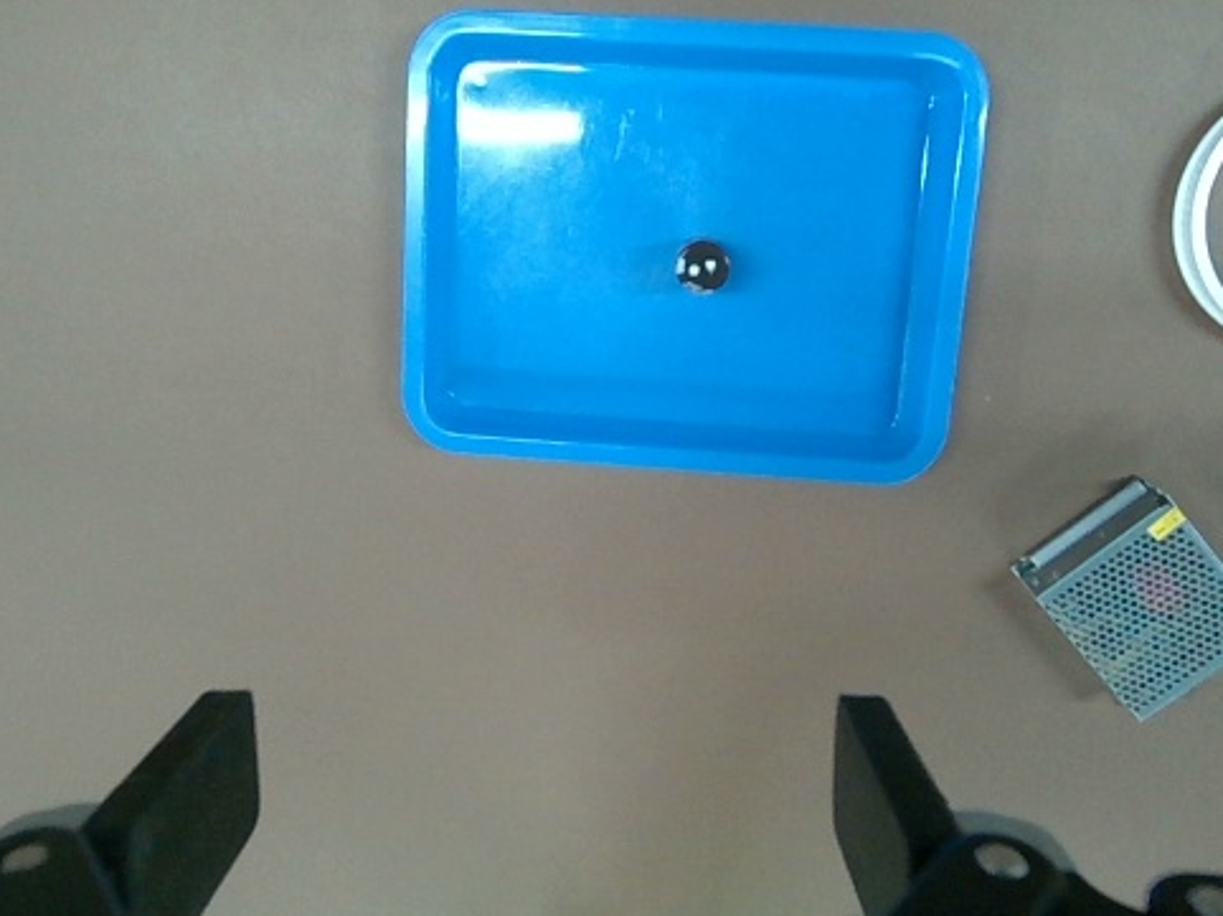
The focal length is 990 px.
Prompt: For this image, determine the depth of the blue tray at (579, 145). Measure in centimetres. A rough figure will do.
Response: Around 60 cm

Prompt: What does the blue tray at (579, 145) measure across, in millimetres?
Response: Around 334 mm

